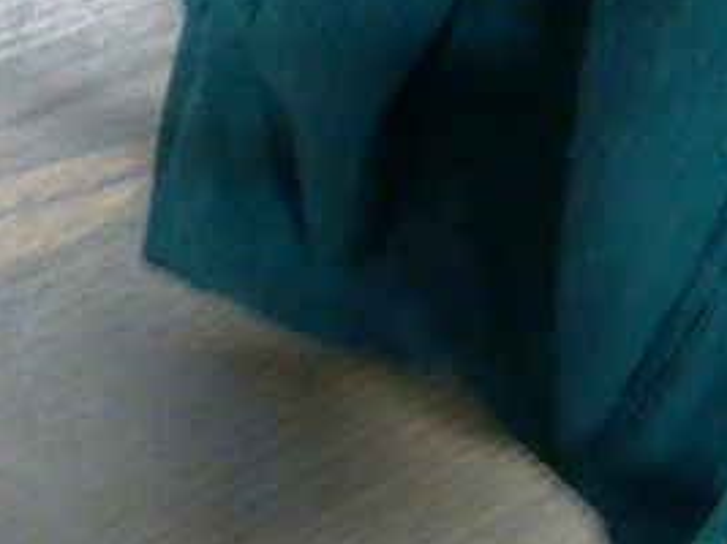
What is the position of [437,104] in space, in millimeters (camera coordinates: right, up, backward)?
(12, 27, -143)

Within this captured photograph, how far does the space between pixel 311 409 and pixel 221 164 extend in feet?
0.28

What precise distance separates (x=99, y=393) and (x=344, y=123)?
0.461 feet

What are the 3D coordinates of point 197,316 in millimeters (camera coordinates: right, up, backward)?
(-48, -13, -268)

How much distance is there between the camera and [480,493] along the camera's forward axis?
0.24 m

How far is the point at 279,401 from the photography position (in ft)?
0.84

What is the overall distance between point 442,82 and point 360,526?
0.461ft

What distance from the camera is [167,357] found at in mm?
262

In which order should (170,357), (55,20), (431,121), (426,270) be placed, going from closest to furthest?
(431,121) < (426,270) < (170,357) < (55,20)

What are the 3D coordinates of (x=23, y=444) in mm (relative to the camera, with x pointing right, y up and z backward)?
(-92, -47, -251)

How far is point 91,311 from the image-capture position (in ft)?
0.88

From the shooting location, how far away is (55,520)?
0.24 m

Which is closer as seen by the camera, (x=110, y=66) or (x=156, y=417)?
(x=156, y=417)

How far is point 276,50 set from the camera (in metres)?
0.15

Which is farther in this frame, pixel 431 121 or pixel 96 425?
pixel 96 425

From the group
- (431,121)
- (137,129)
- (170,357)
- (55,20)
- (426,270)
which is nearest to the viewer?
(431,121)

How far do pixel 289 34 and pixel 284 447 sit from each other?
0.447ft

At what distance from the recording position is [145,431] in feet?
0.83

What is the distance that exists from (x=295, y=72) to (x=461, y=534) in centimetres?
14.1

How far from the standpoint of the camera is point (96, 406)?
0.26m

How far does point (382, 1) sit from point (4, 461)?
0.18 meters

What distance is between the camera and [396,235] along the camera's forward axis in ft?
0.56
